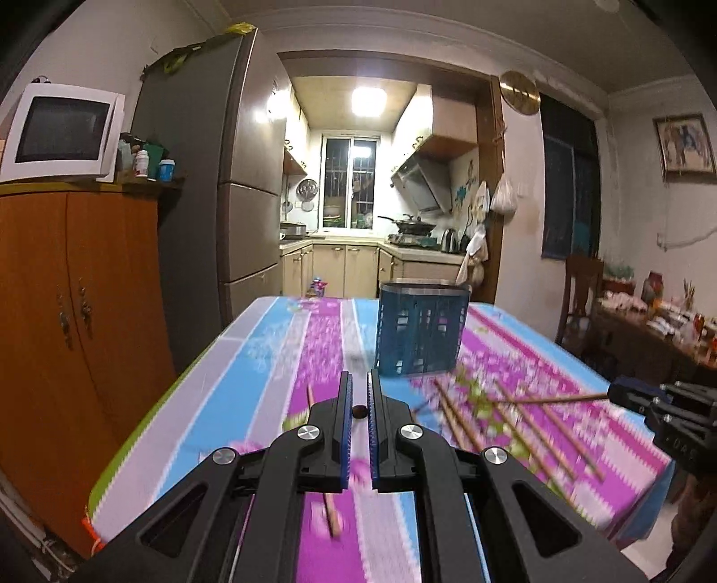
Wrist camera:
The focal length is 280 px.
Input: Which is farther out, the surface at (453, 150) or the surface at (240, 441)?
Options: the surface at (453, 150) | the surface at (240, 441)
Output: the surface at (453, 150)
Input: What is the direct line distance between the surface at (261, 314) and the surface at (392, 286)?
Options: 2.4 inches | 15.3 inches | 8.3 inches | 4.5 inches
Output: 15.3 inches
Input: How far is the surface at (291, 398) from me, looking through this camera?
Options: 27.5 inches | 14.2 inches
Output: 14.2 inches
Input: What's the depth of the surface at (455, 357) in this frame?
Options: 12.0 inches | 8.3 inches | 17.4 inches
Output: 17.4 inches
